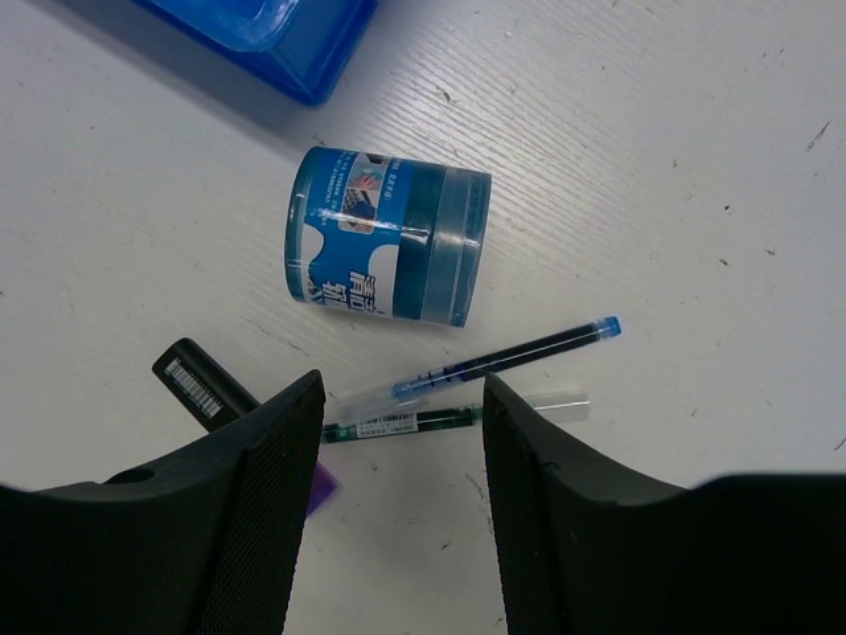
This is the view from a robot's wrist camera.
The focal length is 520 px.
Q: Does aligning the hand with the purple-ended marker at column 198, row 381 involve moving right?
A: no
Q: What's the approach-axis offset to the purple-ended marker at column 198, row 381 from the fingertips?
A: 5.3 centimetres
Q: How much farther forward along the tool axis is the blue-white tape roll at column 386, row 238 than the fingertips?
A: 5.8 centimetres
